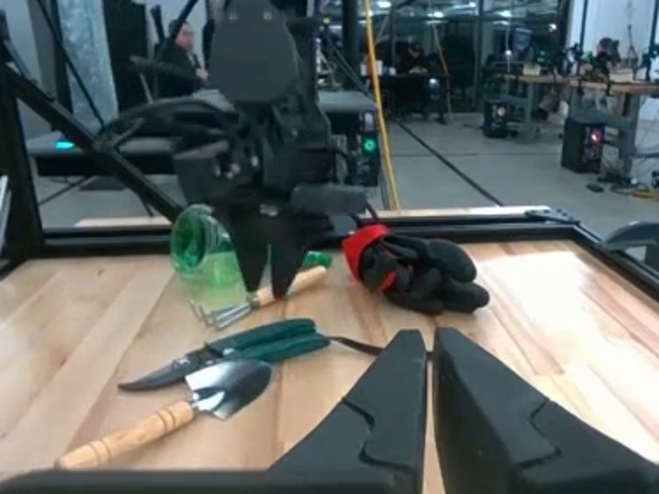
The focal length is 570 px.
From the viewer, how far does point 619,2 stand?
5.459 meters

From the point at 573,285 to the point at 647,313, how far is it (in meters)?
0.089

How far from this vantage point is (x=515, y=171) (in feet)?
17.580

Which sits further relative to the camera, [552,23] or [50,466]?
[552,23]

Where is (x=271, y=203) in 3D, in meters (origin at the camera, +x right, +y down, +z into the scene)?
(-0.048, -0.037, 0.492)

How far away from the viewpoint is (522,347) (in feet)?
1.623

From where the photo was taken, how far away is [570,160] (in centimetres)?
539.0

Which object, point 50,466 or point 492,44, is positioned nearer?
point 50,466

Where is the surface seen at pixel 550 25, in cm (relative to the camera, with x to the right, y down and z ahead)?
(232.2, -231.8, 579.3)

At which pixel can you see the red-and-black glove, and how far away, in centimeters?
(415, 269), 57.6 centimeters

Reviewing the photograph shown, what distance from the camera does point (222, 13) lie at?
419 mm

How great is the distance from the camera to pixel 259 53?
403mm

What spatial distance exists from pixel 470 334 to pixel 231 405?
0.227 m

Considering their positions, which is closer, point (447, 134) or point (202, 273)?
point (202, 273)

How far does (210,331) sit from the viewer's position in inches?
21.57

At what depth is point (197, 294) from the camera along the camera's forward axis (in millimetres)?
626

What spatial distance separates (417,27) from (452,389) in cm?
657.8

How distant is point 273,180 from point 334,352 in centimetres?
15.7
